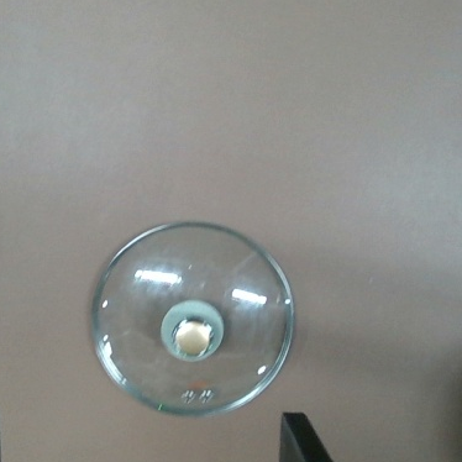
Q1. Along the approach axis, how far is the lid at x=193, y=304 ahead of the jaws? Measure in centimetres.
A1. Around 38.2 cm to go.

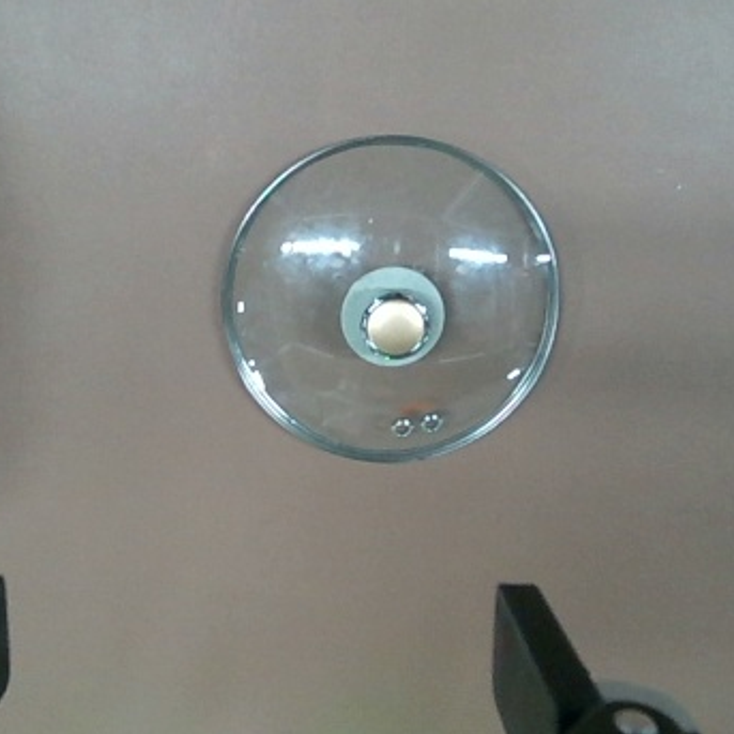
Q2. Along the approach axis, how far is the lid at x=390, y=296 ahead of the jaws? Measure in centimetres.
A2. Around 39.8 cm to go.

